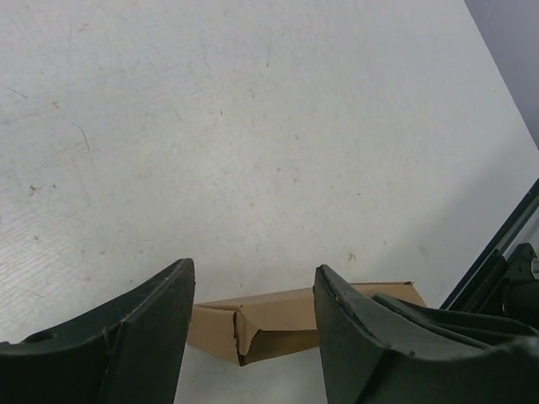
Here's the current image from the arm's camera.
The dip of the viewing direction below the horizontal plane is 56°.
